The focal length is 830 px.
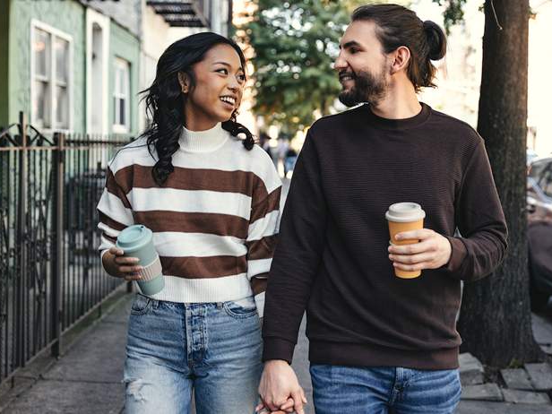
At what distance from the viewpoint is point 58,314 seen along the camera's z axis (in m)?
5.98

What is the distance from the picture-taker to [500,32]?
5832 mm

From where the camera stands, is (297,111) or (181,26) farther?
(297,111)

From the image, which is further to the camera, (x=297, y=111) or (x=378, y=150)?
(x=297, y=111)

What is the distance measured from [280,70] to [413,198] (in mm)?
30762

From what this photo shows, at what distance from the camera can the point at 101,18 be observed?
14.0 m

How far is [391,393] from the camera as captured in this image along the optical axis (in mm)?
2355

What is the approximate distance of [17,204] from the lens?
5.16m

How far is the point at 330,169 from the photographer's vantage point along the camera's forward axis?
2.41m

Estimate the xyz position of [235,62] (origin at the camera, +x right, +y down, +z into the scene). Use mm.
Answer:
(-137, -486, 2799)

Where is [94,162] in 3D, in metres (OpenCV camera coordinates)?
(-1.54, -0.38, 7.09)

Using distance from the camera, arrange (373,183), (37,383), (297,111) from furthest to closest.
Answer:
(297,111) → (37,383) → (373,183)

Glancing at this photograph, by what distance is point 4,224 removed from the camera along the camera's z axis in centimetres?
490

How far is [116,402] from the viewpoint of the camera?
514cm

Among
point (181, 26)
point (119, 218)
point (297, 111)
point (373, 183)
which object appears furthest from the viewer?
point (297, 111)

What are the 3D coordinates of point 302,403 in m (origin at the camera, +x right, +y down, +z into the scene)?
(0.07, 0.55, 2.34)

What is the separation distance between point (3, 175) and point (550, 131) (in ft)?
99.8

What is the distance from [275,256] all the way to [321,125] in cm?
41

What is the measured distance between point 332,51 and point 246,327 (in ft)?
103

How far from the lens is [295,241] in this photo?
245 cm

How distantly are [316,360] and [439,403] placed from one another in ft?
1.21

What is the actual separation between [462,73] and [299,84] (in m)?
23.8

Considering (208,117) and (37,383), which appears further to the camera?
(37,383)
